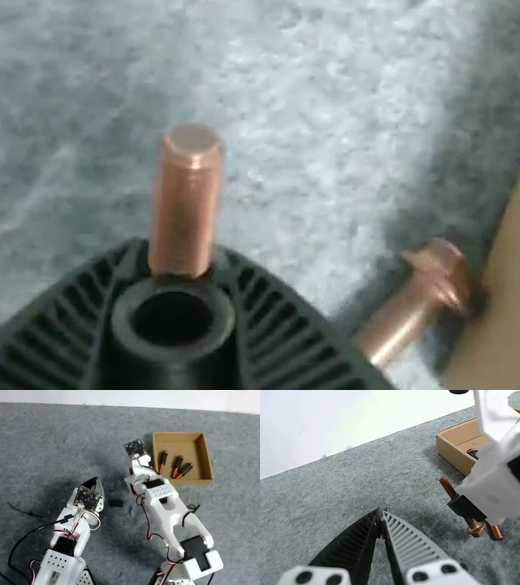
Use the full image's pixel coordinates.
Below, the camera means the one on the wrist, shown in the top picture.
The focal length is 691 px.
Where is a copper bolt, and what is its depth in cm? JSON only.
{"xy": [187, 176], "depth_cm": 9.6}
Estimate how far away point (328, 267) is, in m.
0.163
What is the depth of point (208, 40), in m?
0.173
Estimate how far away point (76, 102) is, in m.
0.167
